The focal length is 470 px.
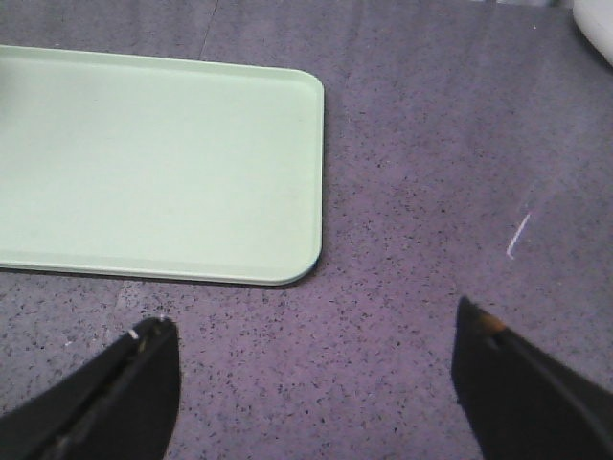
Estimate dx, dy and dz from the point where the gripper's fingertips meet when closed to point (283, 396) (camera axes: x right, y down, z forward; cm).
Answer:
(-1.5, 7.1, 15.9)

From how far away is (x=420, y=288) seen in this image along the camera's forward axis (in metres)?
0.33

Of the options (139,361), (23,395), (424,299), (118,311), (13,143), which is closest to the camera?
(139,361)

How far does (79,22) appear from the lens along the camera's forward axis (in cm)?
54.8

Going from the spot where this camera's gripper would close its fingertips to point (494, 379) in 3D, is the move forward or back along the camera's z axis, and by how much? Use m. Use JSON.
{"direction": "back", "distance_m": 0.023}

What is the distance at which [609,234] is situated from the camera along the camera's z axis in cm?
37.9

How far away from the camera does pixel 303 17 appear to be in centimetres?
59.4

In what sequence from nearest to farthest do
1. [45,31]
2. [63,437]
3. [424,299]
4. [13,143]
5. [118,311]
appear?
[63,437] < [118,311] < [424,299] < [13,143] < [45,31]

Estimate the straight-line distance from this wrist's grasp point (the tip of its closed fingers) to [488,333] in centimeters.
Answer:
4.1

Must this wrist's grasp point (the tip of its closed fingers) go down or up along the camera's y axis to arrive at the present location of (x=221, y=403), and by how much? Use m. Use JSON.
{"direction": "down", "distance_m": 0.074}

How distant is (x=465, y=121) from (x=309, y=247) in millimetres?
231

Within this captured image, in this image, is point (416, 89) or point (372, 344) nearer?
point (372, 344)

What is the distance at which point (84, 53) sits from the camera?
482mm

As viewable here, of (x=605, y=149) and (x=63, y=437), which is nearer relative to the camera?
(x=63, y=437)

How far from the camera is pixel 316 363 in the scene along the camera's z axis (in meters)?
0.29

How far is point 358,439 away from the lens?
26.3cm

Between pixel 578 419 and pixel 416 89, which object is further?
pixel 416 89

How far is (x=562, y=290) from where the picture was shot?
0.34 m

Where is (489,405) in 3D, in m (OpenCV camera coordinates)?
(0.038, 0.038, 0.096)

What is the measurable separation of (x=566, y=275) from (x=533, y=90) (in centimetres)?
25.2

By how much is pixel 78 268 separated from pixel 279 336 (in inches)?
5.53

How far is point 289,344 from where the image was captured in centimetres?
29.8

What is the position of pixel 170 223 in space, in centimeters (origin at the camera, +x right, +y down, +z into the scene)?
(-10.0, 0.4, 35.2)

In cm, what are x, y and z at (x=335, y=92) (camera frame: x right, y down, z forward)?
(3.3, -13.1, 48.9)

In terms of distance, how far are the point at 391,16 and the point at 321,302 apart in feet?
1.45

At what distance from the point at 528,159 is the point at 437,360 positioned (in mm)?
233

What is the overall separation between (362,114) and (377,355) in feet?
0.83
